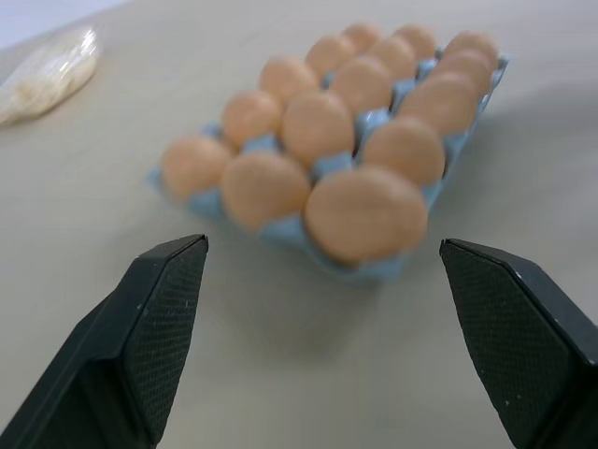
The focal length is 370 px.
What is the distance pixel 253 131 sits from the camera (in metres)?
0.187

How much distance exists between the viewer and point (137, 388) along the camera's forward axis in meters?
0.061

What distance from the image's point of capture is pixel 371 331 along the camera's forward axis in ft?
0.447

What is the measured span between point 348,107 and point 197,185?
0.288ft

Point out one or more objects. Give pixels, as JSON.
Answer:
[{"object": "light-blue egg carton", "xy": [373, 271]}]

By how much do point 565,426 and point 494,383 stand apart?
0.055 feet

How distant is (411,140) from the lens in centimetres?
15.3

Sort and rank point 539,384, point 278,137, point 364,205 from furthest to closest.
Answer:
1. point 278,137
2. point 364,205
3. point 539,384

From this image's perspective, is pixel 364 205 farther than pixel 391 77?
No

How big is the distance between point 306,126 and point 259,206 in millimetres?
50

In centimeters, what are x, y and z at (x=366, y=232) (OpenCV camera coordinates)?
(2.4, 0.2, 13.0)

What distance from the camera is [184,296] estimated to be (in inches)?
3.28

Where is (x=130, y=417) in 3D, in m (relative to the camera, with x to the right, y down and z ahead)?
(-0.028, 0.032, 0.062)

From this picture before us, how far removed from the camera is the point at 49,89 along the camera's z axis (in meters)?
0.349

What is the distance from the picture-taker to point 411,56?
21.1 centimetres

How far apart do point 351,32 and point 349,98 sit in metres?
0.071

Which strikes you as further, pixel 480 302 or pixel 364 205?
pixel 364 205

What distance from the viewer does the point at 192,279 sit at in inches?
3.51
